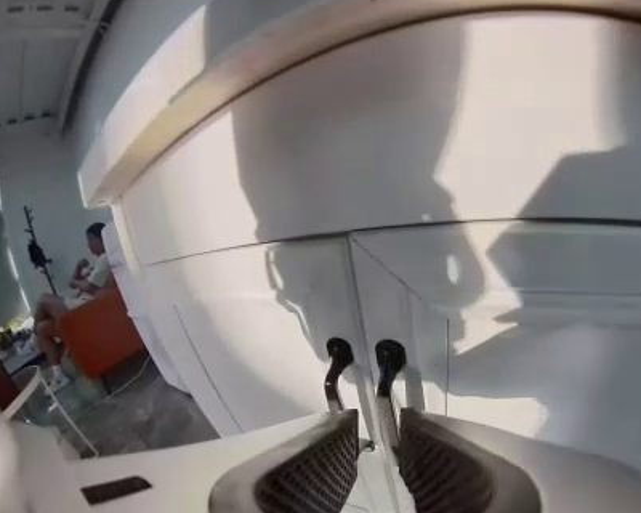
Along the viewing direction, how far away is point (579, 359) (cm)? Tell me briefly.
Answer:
From where the picture was taken, point (579, 359) is about 6.7 cm away.
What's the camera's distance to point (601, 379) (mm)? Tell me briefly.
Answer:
Measured from the camera, point (601, 379) is 59 mm away.
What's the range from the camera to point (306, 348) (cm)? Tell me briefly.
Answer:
The distance between the lens and point (306, 348) is 16.7 cm.
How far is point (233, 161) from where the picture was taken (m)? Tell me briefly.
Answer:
Along the camera's viewing axis, point (233, 161) is 0.148 m out.
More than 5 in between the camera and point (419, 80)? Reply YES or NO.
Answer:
NO.
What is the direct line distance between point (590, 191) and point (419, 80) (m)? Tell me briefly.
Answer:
The vector from point (590, 191) to point (419, 80) has a length of 0.080 m.
